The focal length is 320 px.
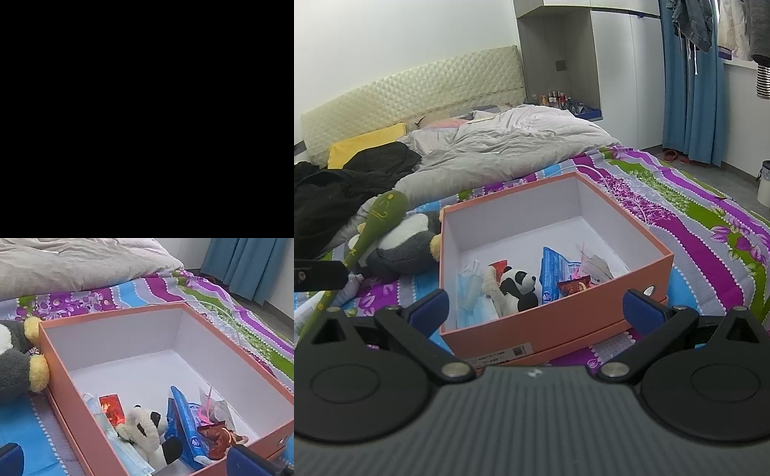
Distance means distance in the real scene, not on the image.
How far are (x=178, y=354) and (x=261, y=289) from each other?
1.933 metres

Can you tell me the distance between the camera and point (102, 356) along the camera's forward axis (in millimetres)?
611

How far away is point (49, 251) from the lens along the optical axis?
0.900 m

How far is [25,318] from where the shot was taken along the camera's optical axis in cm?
69.7

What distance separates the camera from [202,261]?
8.491 feet

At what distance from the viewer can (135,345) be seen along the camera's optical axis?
0.644 metres

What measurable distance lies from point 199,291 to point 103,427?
66.3cm

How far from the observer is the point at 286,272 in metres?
2.243

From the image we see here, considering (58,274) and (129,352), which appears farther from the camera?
(58,274)

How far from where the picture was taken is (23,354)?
0.506m

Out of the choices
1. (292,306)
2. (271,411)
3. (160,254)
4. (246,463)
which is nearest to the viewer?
(246,463)

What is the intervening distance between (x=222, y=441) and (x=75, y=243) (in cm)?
78.6

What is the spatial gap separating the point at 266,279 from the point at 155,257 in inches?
60.85

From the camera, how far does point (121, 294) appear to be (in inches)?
33.24

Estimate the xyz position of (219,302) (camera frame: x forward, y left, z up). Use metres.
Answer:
(0.940, -0.222, 0.166)

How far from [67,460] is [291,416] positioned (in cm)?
35.2

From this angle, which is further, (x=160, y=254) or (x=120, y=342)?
(x=160, y=254)

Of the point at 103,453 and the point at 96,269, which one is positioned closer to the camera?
the point at 103,453

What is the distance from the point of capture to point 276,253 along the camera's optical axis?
2.157 meters

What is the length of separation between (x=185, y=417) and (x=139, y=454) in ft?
0.302

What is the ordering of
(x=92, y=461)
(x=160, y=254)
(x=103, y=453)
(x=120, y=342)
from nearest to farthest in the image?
1. (x=103, y=453)
2. (x=92, y=461)
3. (x=120, y=342)
4. (x=160, y=254)

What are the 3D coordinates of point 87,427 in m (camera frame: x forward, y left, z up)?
(0.375, 0.072, -0.085)

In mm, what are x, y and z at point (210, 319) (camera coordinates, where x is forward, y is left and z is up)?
(848, -173, 104)
